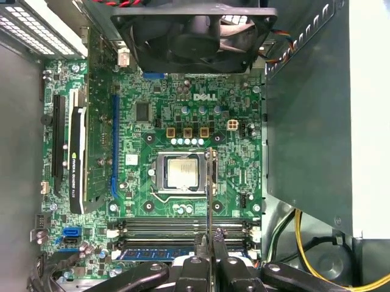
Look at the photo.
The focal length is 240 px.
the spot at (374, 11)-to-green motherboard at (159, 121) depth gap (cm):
14
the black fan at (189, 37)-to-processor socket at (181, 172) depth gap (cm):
10
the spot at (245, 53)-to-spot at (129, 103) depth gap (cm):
8
